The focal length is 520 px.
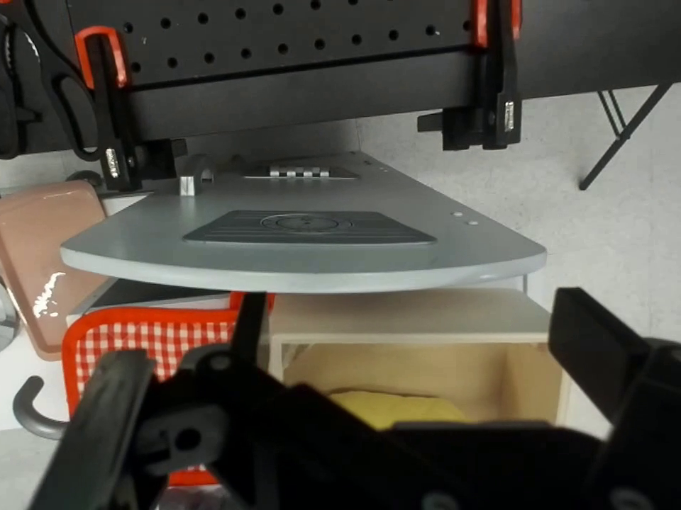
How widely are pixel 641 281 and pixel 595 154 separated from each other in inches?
12.19

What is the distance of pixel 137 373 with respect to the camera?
106 millimetres

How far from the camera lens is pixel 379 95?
1.210 ft

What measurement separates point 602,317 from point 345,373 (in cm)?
16.9

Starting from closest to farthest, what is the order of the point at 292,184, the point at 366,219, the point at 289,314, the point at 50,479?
the point at 50,479 < the point at 289,314 < the point at 366,219 < the point at 292,184

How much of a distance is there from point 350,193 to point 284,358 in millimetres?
254

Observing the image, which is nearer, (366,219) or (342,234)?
(342,234)

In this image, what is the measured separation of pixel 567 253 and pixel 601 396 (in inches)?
43.24

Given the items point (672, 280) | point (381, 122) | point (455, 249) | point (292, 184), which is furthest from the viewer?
point (672, 280)

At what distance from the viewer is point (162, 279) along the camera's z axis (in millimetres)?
223

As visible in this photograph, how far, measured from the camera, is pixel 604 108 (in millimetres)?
1063

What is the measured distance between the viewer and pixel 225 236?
0.272 metres

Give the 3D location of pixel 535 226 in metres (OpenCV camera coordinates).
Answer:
(0.414, -0.061, 1.128)

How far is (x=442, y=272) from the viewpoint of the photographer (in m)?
0.232

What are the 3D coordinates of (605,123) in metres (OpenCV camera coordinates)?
(0.537, -0.268, 1.083)

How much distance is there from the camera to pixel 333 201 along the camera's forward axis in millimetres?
397

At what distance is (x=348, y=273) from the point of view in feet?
0.723

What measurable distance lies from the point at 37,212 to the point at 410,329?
57.0cm

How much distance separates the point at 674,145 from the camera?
1102mm

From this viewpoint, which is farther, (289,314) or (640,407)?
(289,314)

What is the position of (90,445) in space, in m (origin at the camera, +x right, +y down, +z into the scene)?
(-0.043, 0.032, 0.087)

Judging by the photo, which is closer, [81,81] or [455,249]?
[455,249]

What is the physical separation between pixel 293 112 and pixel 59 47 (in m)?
0.166
